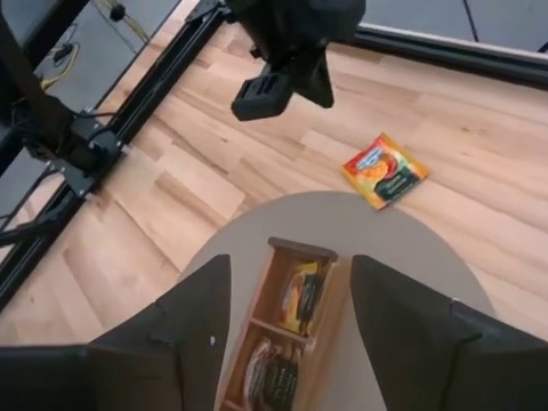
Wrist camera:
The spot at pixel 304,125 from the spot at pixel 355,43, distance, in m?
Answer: 0.136 m
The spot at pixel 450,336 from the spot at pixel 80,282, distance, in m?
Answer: 0.627 m
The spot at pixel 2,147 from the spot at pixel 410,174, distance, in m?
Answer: 0.876 m
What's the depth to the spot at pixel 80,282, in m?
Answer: 0.579 m
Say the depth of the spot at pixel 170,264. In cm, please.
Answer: 50.5 cm
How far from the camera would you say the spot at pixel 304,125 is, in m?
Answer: 0.495 m
